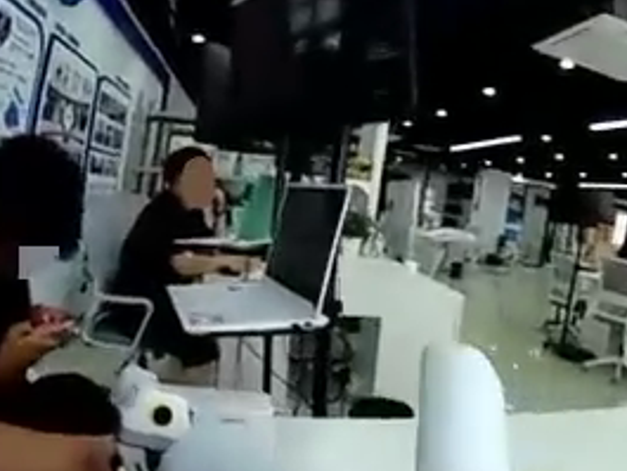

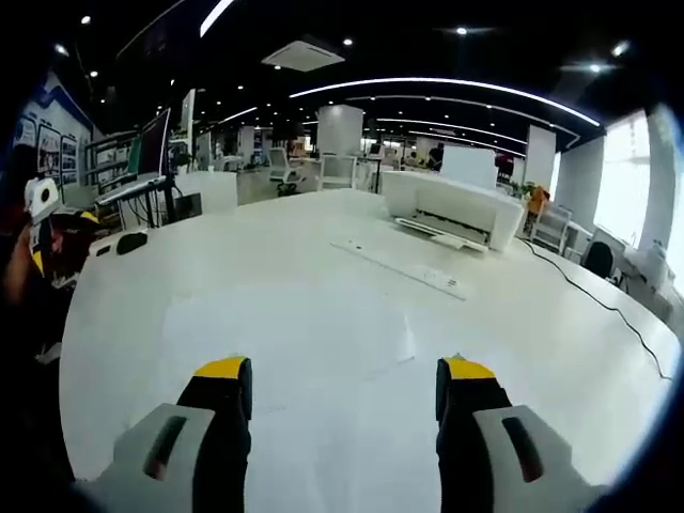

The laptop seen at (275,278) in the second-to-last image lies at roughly 1.1 meters from the camera.
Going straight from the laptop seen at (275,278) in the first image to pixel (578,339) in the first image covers 4.0 meters.
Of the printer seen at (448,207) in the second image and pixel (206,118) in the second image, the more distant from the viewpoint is pixel (206,118) in the second image.
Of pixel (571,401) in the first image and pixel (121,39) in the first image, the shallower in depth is pixel (571,401) in the first image.
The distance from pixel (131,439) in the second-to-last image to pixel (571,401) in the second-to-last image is 3.3 meters.
